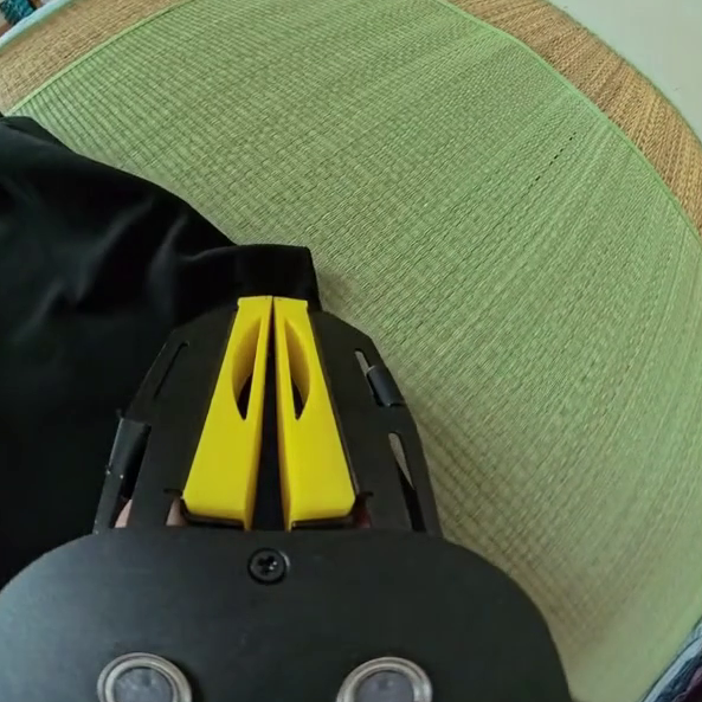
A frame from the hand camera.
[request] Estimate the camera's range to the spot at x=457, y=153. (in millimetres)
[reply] 260 mm or so.
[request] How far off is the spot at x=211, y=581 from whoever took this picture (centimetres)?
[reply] Depth: 4.4 cm.
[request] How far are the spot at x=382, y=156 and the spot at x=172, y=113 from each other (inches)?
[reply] My estimate is 8.0 in.
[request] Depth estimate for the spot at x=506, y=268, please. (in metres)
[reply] Its depth is about 0.247 m.
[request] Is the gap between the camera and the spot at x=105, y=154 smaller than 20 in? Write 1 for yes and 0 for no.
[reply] 1
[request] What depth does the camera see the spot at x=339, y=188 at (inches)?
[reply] It's about 9.4 in away.
